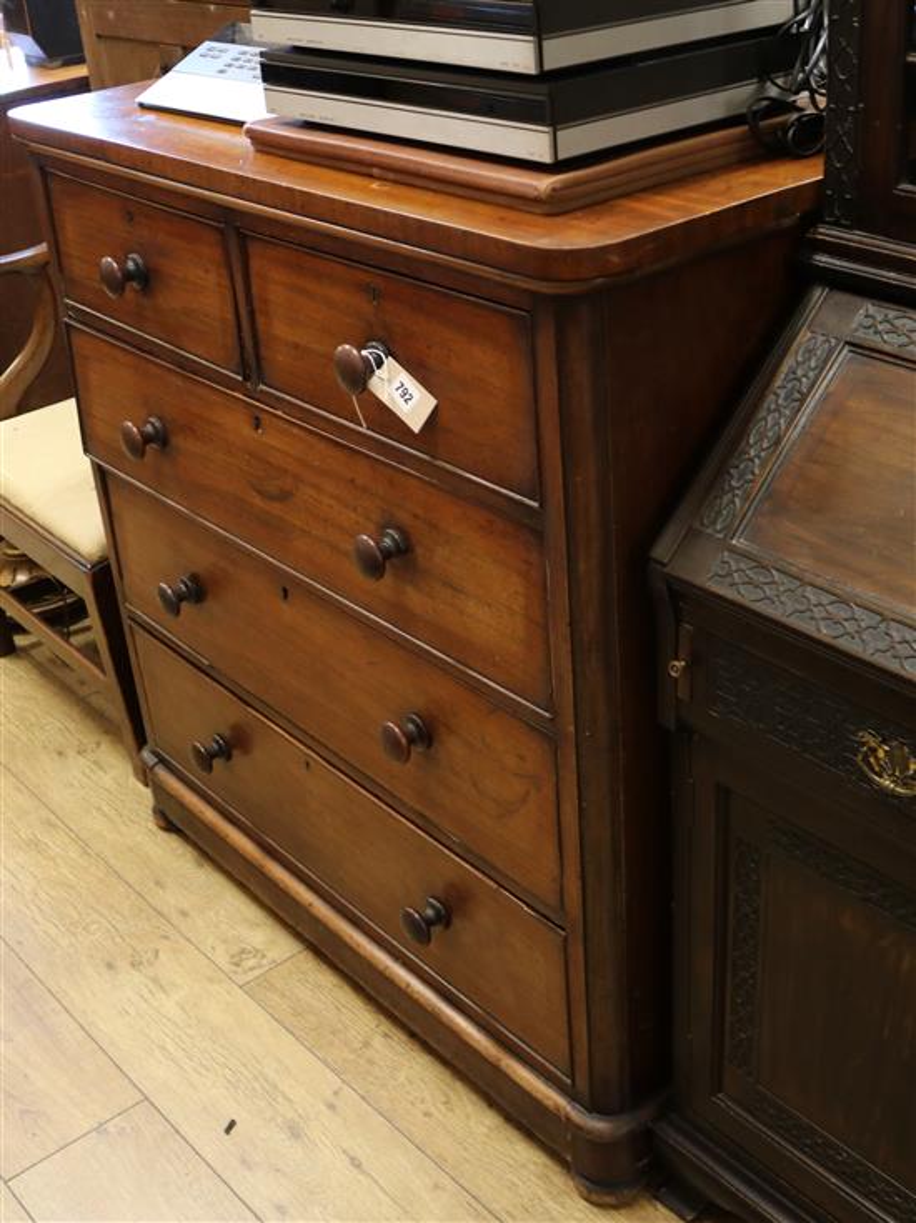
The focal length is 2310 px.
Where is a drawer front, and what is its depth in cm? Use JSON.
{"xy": [328, 512], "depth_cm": 256.7}
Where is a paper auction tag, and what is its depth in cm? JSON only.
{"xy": [402, 394], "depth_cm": 233.1}
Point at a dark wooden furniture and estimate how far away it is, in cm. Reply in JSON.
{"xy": [417, 565], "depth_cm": 244.6}
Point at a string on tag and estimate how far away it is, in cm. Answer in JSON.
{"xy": [375, 370], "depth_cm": 234.9}
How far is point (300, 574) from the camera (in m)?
2.668
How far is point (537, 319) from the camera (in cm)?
214.2
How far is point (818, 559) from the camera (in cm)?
214.8
